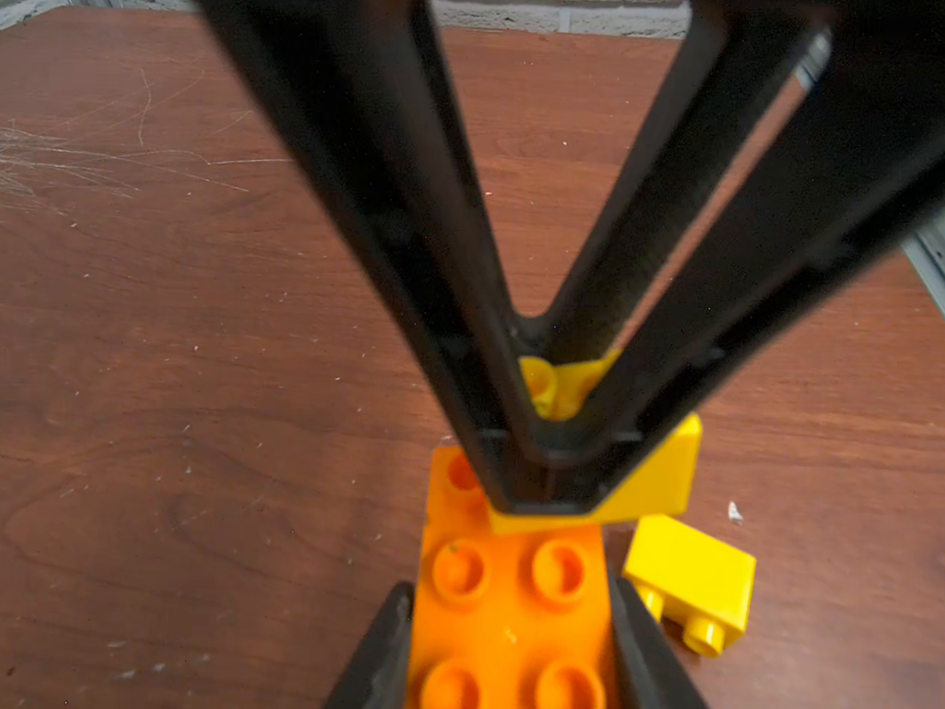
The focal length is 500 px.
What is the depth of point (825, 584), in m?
0.144
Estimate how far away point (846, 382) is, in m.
0.192
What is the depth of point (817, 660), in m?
0.132
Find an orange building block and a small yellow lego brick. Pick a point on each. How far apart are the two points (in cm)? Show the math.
Orange building block: at (513, 646), depth ≈ 8.5 cm
Small yellow lego brick: at (691, 575), depth ≈ 13.2 cm
Difference across the image ≈ 4.8 cm
Depth difference = 13.2 − 8.5 = 4.7 cm
Total distance = √(difference across the image² + depth difference²) = √(4.8² + 4.7²) = 6.7 cm
